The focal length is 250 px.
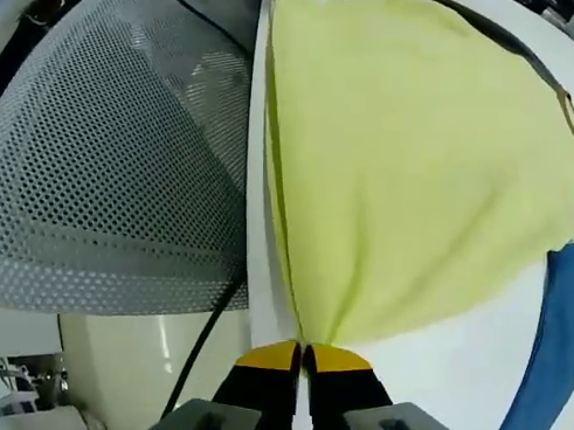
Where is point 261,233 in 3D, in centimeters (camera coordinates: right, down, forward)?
(-1.6, 1.1, 15.2)

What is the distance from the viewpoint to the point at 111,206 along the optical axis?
3.90 inches

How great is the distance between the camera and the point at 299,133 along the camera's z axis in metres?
0.163

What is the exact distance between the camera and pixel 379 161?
0.151 m

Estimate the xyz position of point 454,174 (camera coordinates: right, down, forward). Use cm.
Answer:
(11.5, -3.0, 14.1)

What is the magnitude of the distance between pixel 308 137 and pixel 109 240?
13.5 cm

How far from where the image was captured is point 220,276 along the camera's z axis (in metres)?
0.146

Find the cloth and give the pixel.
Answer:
(560,335)

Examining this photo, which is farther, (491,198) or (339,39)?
(339,39)

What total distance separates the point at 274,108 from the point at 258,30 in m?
0.143

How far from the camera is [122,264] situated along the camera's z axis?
0.094m

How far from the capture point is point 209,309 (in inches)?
5.22

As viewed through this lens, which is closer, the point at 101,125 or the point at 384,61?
the point at 101,125

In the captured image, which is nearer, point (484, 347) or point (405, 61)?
point (484, 347)

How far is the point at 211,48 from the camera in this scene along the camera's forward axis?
19.9 centimetres

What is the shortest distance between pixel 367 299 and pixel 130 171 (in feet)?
0.488

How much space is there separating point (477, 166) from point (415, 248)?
0.087m

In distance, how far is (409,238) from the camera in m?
0.133
